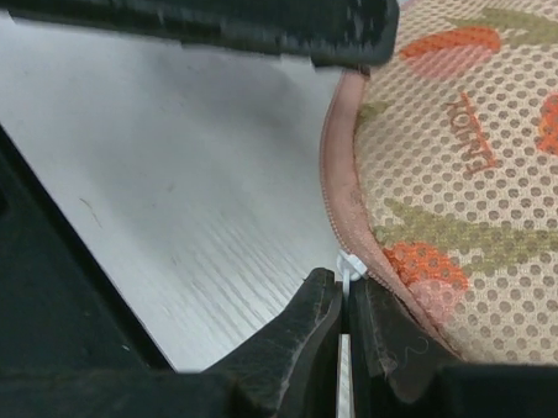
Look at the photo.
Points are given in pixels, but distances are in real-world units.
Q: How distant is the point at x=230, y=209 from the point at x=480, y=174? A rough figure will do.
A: ~11 cm
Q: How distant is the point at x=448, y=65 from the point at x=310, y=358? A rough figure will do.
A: ~9 cm
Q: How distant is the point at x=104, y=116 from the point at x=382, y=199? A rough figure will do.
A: ~16 cm
